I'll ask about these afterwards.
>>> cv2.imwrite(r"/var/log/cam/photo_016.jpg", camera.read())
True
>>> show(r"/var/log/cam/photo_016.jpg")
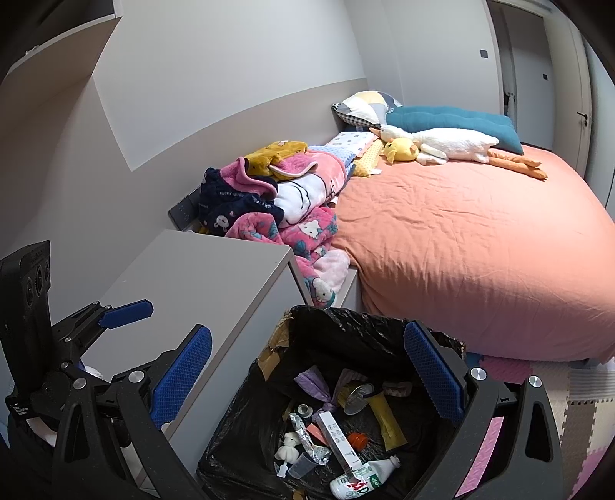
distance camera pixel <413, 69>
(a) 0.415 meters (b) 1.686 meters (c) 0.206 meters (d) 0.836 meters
(b) 1.686 meters
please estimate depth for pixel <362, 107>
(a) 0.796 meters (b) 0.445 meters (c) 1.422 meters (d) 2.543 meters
(c) 1.422 meters
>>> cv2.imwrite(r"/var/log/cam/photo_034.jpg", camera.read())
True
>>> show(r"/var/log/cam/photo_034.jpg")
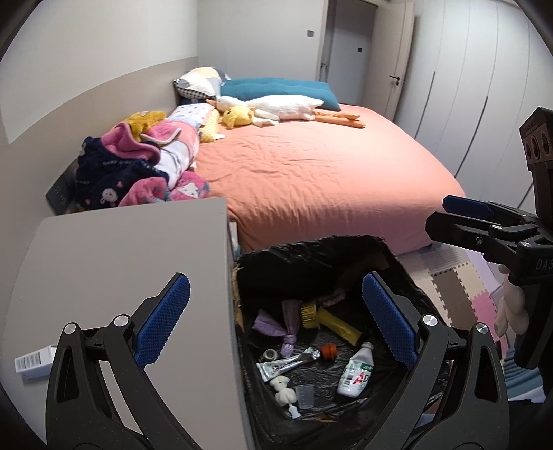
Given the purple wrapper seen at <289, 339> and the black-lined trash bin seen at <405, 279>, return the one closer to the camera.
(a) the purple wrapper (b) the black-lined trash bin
(b) the black-lined trash bin
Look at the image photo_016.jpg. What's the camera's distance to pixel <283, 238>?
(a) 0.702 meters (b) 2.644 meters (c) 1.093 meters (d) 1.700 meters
(a) 0.702 meters
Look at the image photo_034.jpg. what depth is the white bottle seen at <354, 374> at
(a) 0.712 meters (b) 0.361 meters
(b) 0.361 meters
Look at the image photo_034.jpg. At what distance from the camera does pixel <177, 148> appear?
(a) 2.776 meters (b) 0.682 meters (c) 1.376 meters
(b) 0.682 meters
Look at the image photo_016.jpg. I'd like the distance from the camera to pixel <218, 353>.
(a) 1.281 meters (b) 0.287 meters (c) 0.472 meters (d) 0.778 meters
(b) 0.287 meters
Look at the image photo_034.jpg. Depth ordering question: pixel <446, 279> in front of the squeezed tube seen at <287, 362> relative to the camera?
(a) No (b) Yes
(a) No
